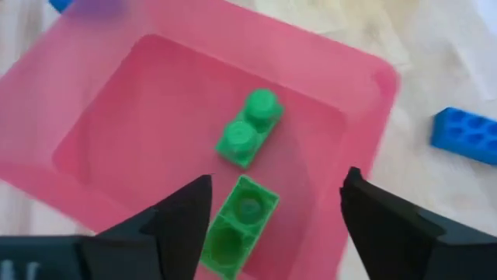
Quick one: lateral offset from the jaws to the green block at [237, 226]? 0.019m to the left.
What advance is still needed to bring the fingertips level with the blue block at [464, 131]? Around 0.100m.
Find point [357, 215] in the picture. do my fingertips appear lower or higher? Higher.
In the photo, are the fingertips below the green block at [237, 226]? No.
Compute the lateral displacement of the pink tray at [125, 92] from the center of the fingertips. 0.133m to the left.
